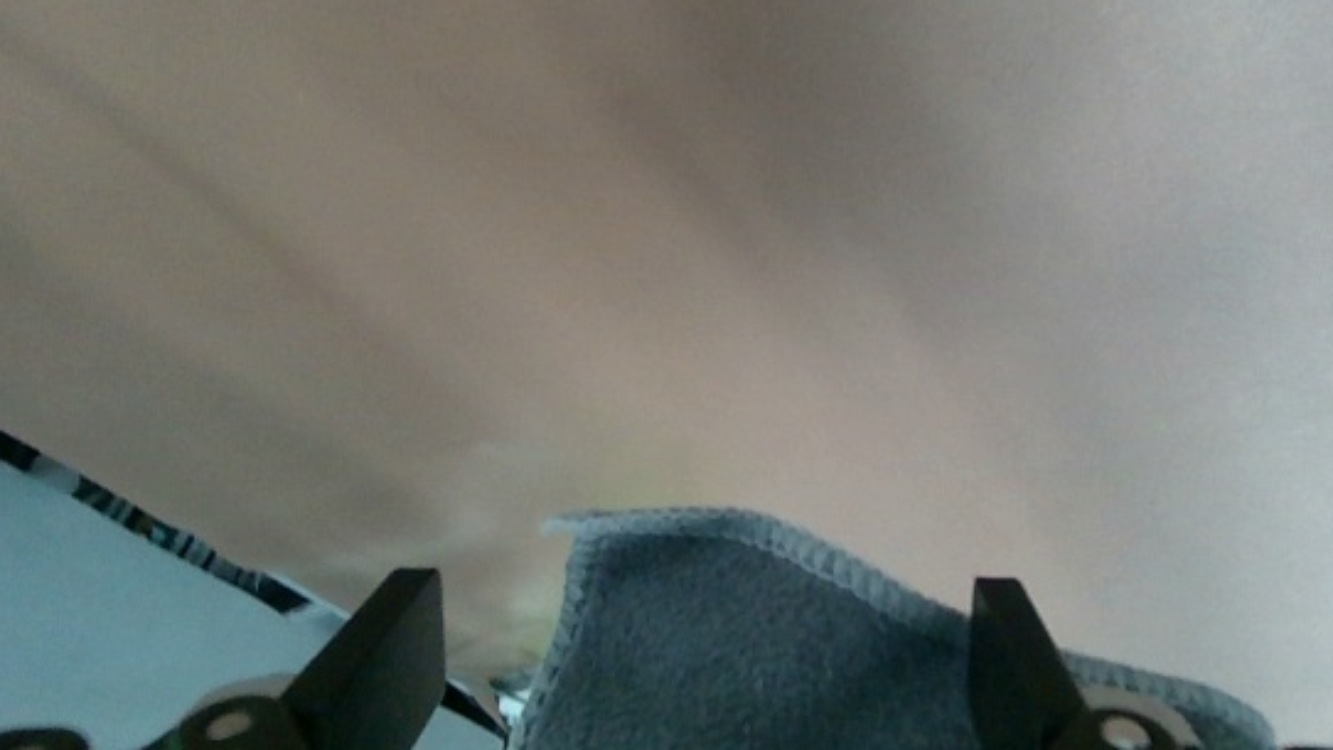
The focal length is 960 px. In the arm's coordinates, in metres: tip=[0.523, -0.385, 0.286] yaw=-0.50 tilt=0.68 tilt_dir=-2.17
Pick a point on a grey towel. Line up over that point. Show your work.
Grey towel: at (746, 692)
Where the gripper would land: (718, 544)
Offset right in the image ≈ 0.007 m
Offset up in the image ≈ -0.007 m
Image right, in the arm's axes = (cos(yaw), sin(yaw)) = (cos(-0.50), sin(-0.50)) = (0.878, -0.479)
Image up, in the arm's axes = (-sin(yaw), cos(yaw)) = (0.479, 0.878)
Move = offset right × image right + offset up × image up = 0.007 × (0.878, -0.479) + (-0.007) × (0.479, 0.878) = (0.003, -0.009) m
Target = tip + move = (0.523, -0.385) + (0.003, -0.009) = (0.526, -0.394) m
Distance to move = √(0.003² + (-0.009)²) = 0.009 m
Lined up before the move (within 0.02 m)? 0.009 < 0.02, so yes
